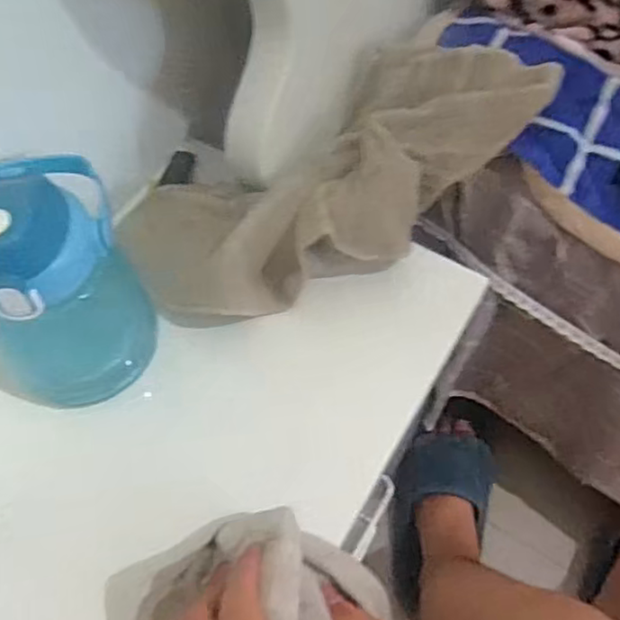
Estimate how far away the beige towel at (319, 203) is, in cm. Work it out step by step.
Opposite edges: (153, 305), (557, 66)
Real size ≈ 42.5 cm
Size in pixels = √((557 - 153)² + (305 - 66)²) = 469 px
Focal length ≈ 650 px
Depth = focal length × real size / size in pixels = 650 × 42.5 / 469 = 58.9 cm
